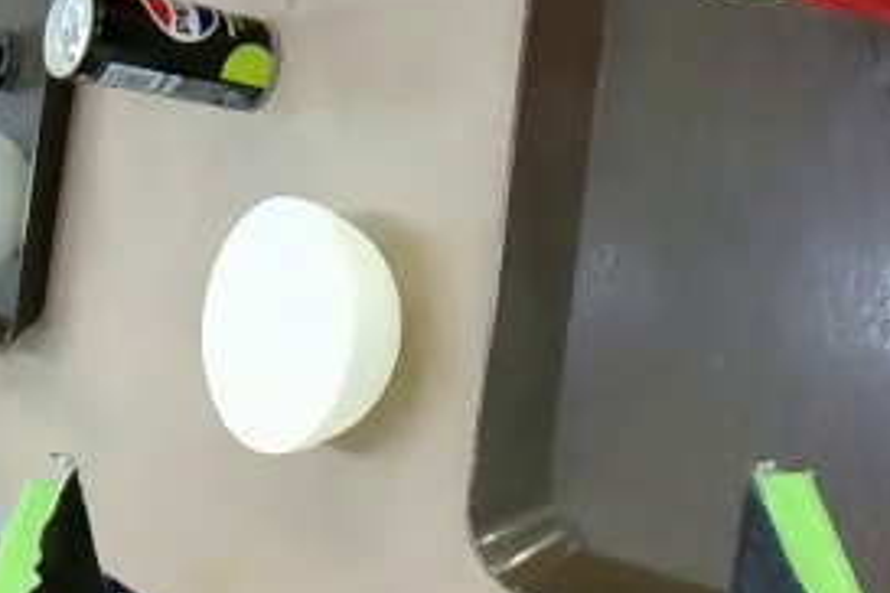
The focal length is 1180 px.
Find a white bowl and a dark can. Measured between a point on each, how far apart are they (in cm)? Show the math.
White bowl: pixel (301, 304), depth ≈ 51.2 cm
Dark can: pixel (128, 40), depth ≈ 56.7 cm
Gap across the image ≈ 15.2 cm
Depth gap = 56.7 − 51.2 = 5.5 cm
Straight-line distance = √(gap across the image² + depth gap²) = √(15.2² + 5.5²) = 16.2 cm
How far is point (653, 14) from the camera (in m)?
0.436
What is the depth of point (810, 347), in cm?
36.7
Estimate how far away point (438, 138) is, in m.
0.522
